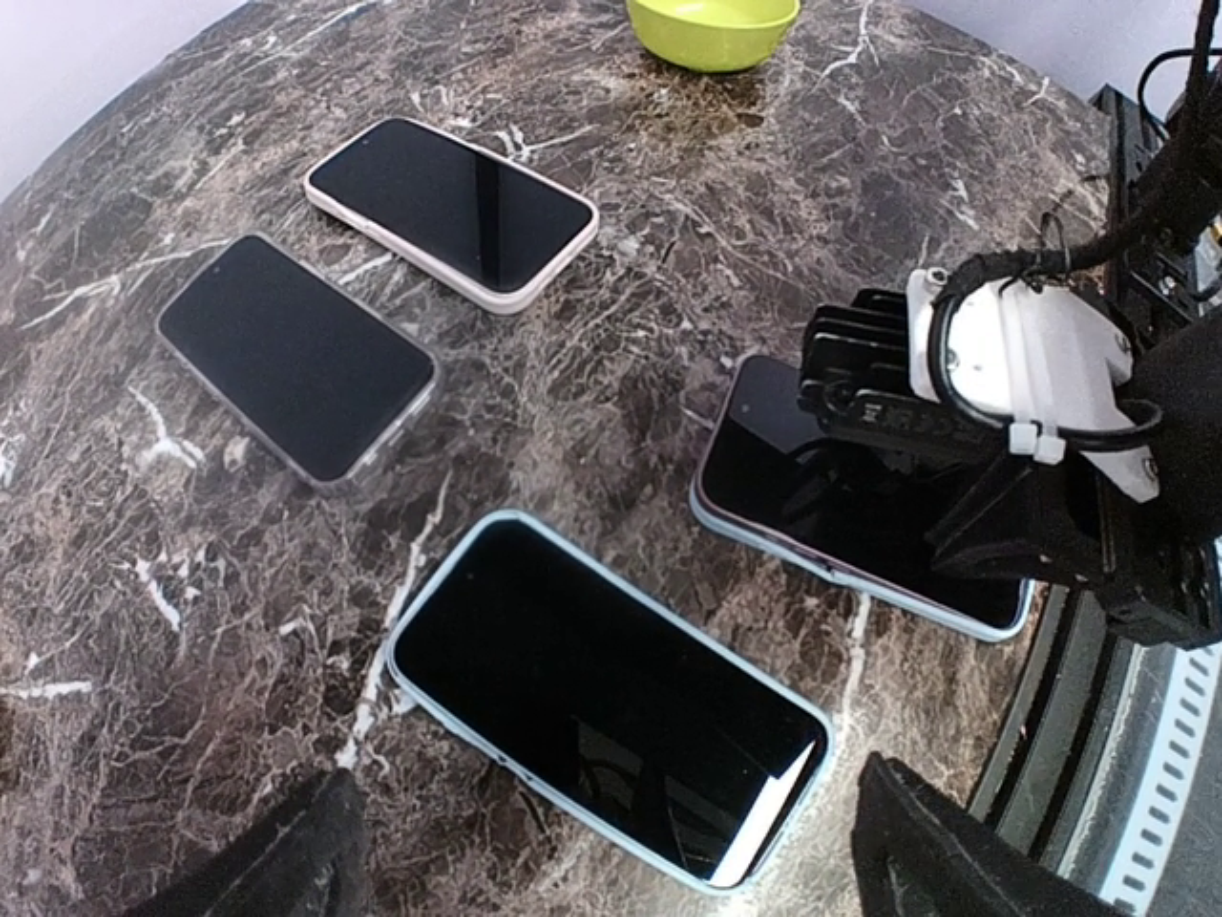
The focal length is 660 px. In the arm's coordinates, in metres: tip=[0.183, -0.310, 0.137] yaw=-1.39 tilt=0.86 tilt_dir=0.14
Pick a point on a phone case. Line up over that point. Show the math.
Phone case: at (617, 581)
Going straight down, the gripper lands at: (595, 778)
Offset right in the image ≈ 0.008 m
Offset up in the image ≈ 0.067 m
Image right, in the arm's axes = (cos(yaw), sin(yaw)) = (cos(-1.39), sin(-1.39)) = (0.180, -0.984)
Image up, in the arm's axes = (-sin(yaw), cos(yaw)) = (0.984, 0.180)
Move = offset right × image right + offset up × image up = 0.008 × (0.180, -0.984) + 0.067 × (0.984, 0.180) = (0.067, 0.004) m
Target = tip + move = (0.183, -0.310) + (0.067, 0.004) = (0.250, -0.306) m
Length of the move = √(0.067² + 0.004²) = 0.067 m
Already lined up (within 0.02 m)? 0.067 ≥ 0.02, so no
